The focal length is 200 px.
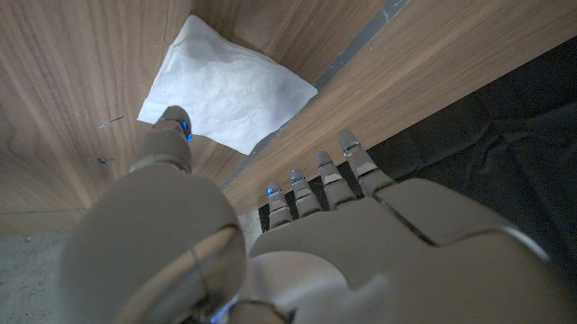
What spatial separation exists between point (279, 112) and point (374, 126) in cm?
20.4

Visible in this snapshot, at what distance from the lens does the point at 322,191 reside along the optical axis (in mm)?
591

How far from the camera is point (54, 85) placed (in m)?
0.176

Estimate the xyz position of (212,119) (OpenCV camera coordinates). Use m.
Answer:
(-0.090, -0.056, 0.251)

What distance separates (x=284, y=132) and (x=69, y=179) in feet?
1.166

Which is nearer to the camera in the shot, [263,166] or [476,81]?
[476,81]

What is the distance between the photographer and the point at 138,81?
0.188 m

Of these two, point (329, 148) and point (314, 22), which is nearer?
point (314, 22)

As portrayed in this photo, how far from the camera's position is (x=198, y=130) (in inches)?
10.51

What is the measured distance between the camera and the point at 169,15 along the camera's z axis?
0.144 m

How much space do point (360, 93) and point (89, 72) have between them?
0.285 m

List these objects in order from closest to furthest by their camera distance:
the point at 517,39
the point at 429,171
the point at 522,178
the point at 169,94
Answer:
the point at 169,94, the point at 517,39, the point at 522,178, the point at 429,171

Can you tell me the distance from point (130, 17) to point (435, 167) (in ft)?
1.464

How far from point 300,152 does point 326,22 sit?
0.818 feet

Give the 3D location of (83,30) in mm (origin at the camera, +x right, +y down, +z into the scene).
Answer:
(-143, -90, 143)

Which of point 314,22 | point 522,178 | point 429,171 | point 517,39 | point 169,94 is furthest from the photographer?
point 429,171

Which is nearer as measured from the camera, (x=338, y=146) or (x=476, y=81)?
(x=476, y=81)

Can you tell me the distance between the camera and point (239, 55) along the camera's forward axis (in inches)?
7.03

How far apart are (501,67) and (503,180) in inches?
5.71

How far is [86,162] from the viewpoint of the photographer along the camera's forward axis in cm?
29.0

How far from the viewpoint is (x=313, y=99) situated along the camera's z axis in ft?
0.859

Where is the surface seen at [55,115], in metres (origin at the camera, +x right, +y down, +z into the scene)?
(-0.235, -0.049, 0.206)

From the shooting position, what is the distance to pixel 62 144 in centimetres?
24.7
